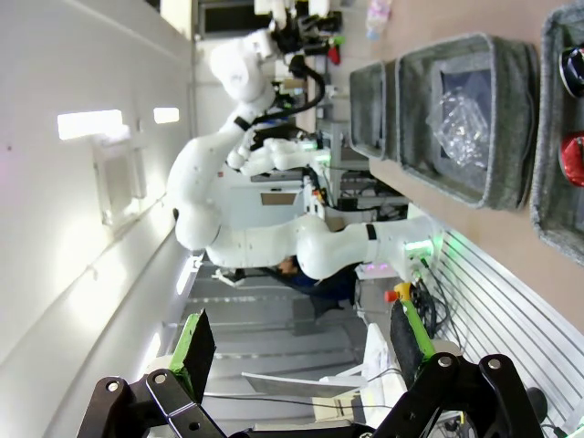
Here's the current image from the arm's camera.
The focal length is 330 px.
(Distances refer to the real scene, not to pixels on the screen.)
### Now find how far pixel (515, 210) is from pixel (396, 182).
around 44.8 cm

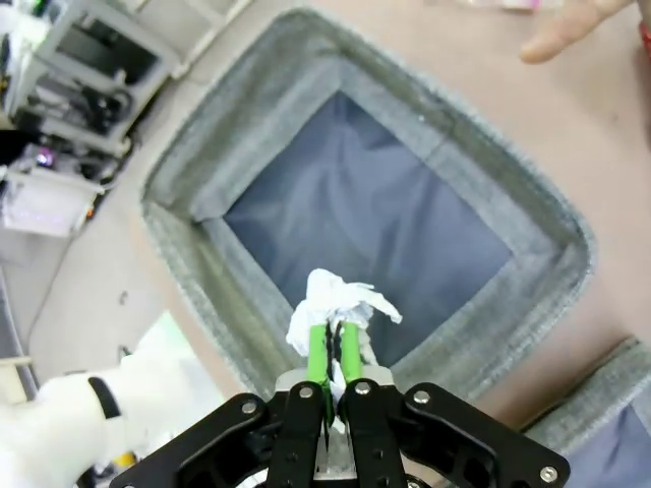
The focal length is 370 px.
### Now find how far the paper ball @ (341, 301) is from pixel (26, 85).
around 171.6 cm

